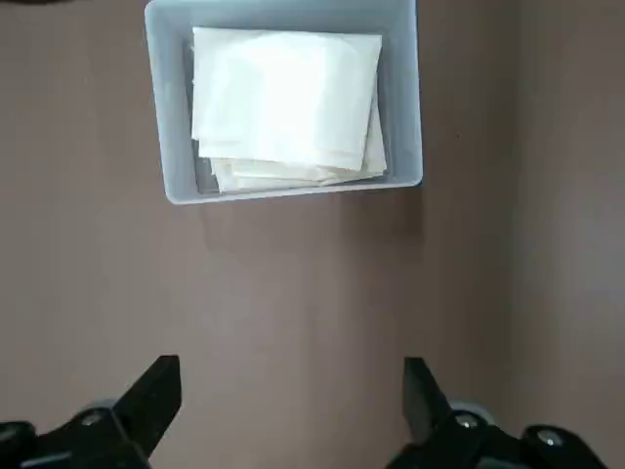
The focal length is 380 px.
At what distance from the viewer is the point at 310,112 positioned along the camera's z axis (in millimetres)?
532

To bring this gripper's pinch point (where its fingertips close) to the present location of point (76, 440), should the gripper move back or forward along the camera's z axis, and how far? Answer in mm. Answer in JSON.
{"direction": "back", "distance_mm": 67}

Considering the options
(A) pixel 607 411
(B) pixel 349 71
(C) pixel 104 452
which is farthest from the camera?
(A) pixel 607 411

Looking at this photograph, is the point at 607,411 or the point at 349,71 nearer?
the point at 349,71

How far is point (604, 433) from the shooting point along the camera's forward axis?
63.1 cm

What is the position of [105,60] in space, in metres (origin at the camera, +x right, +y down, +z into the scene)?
(-0.307, -0.265, 0.554)

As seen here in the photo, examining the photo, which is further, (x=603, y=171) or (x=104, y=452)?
(x=603, y=171)

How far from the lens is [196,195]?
540 millimetres

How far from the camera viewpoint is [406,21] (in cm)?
48.1

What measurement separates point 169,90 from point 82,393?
0.494 m

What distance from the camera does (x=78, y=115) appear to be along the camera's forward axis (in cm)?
56.0

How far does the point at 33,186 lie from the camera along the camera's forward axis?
0.569 meters

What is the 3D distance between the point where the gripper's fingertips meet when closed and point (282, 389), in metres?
0.497

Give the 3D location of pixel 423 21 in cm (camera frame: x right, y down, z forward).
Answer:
(16.3, -32.6, 56.0)

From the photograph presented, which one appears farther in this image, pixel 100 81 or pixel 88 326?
pixel 88 326

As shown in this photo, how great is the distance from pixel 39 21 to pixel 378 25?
492mm

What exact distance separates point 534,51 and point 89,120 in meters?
0.674

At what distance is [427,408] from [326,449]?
598 mm

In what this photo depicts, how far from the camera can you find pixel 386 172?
0.583 m

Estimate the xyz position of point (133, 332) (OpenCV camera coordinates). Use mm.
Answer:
(-287, 147, 597)

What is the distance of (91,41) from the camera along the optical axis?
0.550 meters

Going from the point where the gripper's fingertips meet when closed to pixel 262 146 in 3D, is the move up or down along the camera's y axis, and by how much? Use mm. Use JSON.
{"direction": "up", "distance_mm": 183}

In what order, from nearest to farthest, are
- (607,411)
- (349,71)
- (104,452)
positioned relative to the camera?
(104,452), (349,71), (607,411)

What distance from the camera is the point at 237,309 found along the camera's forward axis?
59.7 centimetres

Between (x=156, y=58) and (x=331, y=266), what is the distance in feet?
1.218

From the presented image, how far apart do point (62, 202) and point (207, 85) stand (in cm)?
28.8

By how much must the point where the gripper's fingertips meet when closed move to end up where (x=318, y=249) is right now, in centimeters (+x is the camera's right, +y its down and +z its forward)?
(1.5, -3.6, 43.5)
